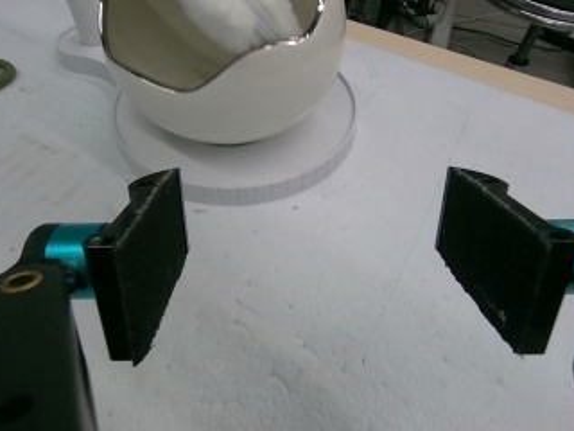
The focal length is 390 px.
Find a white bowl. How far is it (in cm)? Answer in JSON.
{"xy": [225, 97], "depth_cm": 18.2}
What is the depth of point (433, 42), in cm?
150.5
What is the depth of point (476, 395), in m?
0.168
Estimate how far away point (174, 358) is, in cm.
17.3
